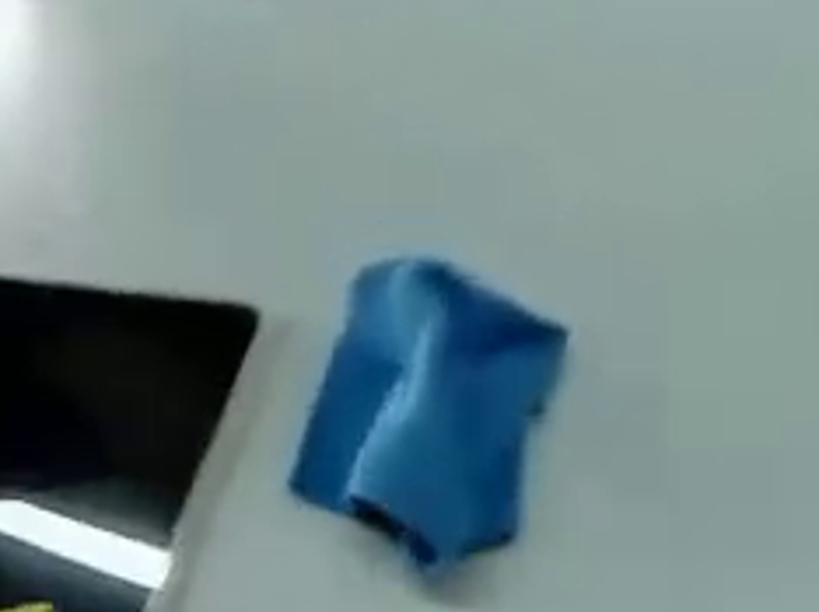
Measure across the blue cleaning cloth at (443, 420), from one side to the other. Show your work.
Real size ≈ 7.8 cm
Opposite edges: (324, 382), (524, 447)
Apparent size = sqrt((524 - 324)^2 + (447 - 382)^2) = 210 px
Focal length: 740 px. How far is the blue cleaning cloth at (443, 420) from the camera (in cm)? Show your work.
Depth = focal length * real size / apparent size = 740 * 7.8 / 210 = 27.5 cm
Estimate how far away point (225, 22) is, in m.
0.506
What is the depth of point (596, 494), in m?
0.235
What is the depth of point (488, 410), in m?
0.253
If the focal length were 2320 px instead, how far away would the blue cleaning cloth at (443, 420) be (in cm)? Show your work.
Depth = focal length * real size / apparent size = 2320 * 7.8 / 210 = 86.2 cm
